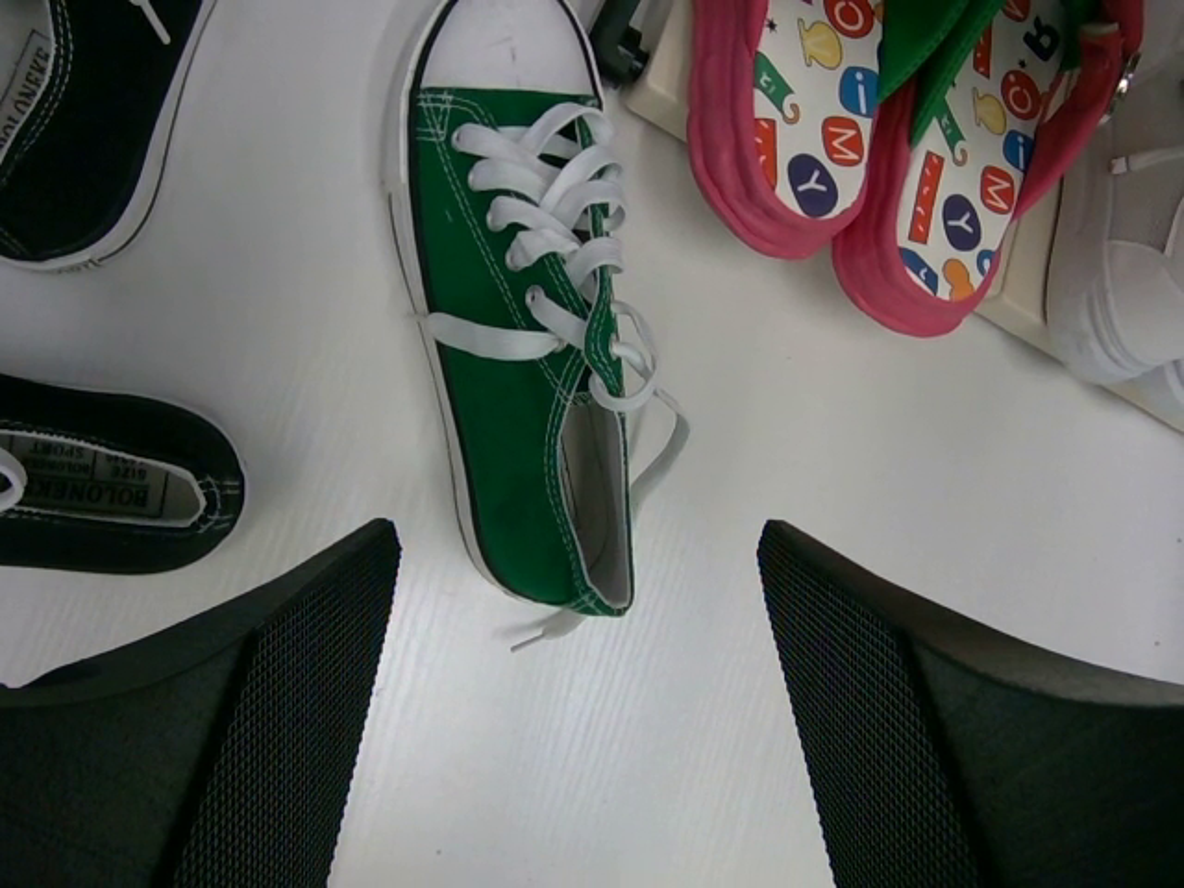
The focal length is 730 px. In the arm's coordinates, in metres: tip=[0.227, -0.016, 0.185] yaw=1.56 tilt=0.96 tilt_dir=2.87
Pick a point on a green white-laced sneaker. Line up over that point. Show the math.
Green white-laced sneaker: at (507, 202)
Where the gripper would land: (439, 502)
Gap right in the image ≈ 0.013 m
Gap up in the image ≈ 0.110 m
Image right, in the arm's axes = (cos(yaw), sin(yaw)) = (cos(1.56), sin(1.56)) = (0.011, 1.000)
Image up, in the arm's axes = (-sin(yaw), cos(yaw)) = (-1.000, 0.011)
Move = gap right × image right + gap up × image up = 0.013 × (0.011, 1.000) + 0.110 × (-1.000, 0.011) = (-0.110, 0.014) m
Goal = tip + move = (0.227, -0.016) + (-0.110, 0.014) = (0.117, -0.002) m
Distance to move = √((-0.110)² + 0.014²) = 0.111 m
Already lined up (within 0.02 m)? 0.111 ≥ 0.02, so no
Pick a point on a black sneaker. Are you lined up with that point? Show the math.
Black sneaker: at (117, 481)
Where the gripper would land: (439, 502)
Gap right in the image ≈ -0.117 m
Gap up in the image ≈ 0.009 m
Image right, in the arm's axes = (cos(yaw), sin(yaw)) = (cos(1.56), sin(1.56)) = (0.011, 1.000)
Image up, in the arm's axes = (-sin(yaw), cos(yaw)) = (-1.000, 0.011)
Move = gap right × image right + gap up × image up = -0.117 × (0.011, 1.000) + 0.009 × (-1.000, 0.011) = (-0.010, -0.117) m
Goal = tip + move = (0.227, -0.016) + (-0.010, -0.117) = (0.217, -0.133) m
Distance to move = √((-0.010)² + (-0.117)²) = 0.117 m
Lined up (within 0.02 m)? 0.117 ≥ 0.02, so no
